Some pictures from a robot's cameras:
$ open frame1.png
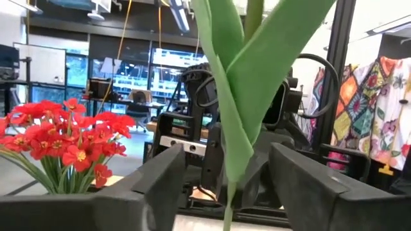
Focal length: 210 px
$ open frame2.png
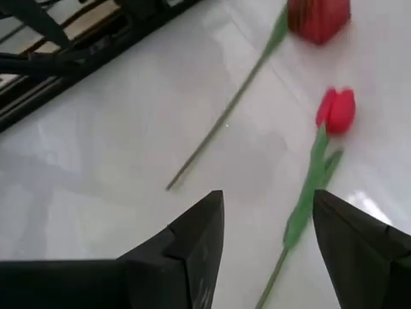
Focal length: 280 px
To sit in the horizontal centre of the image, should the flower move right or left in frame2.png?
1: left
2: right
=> 1
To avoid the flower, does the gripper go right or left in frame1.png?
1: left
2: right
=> 2
